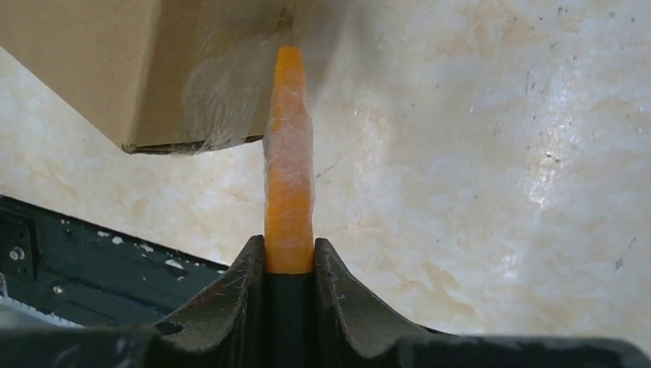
Q1. Which object, the surface at (x=370, y=241) or the surface at (x=216, y=323), has more distance to the camera? Answer in a sentence.
A1. Depth comparison of the surface at (x=370, y=241) and the surface at (x=216, y=323): the farther is the surface at (x=370, y=241).

Q2. Seen from the camera, which is farther off, the surface at (x=309, y=289) or the surface at (x=352, y=104)? Answer in a sentence.
A2. In this photo, of the surface at (x=309, y=289) and the surface at (x=352, y=104), the more distant one is the surface at (x=352, y=104).

Q3. what depth is the surface at (x=323, y=50) at
Answer in a sentence.
A3. The estimated depth of the surface at (x=323, y=50) from the camera is 27.6 centimetres.

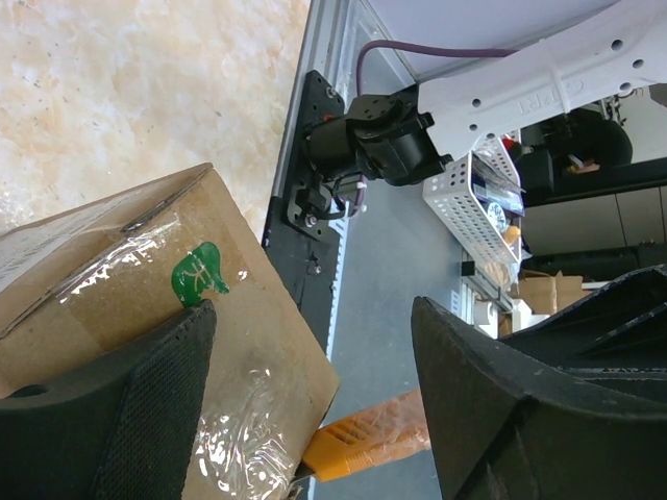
Q4. Which object, the surface at (x=319, y=178) or the surface at (x=268, y=479), has more distance to the camera? Answer in a sentence.
A4. Depth comparison of the surface at (x=319, y=178) and the surface at (x=268, y=479): the farther is the surface at (x=319, y=178).

Q5. Seen from the camera, which is farther off, the surface at (x=138, y=228) or the surface at (x=411, y=67)? Answer in a sentence.
A5. In this photo, of the surface at (x=138, y=228) and the surface at (x=411, y=67), the more distant one is the surface at (x=411, y=67).

Q6. what depth is the surface at (x=230, y=291) at
Answer in a sentence.
A6. The estimated depth of the surface at (x=230, y=291) from the camera is 15.7 centimetres.

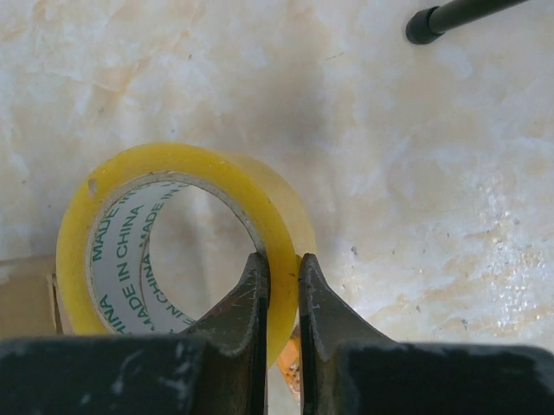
Q7. Which object, the surface at (x=47, y=218) or the surface at (x=28, y=291), has more distance to the camera? Answer in a sentence.
A7. Depth comparison of the surface at (x=47, y=218) and the surface at (x=28, y=291): the farther is the surface at (x=47, y=218).

Q8. what depth is the surface at (x=389, y=107) at
Answer in a sentence.
A8. The estimated depth of the surface at (x=389, y=107) from the camera is 23.6 centimetres.

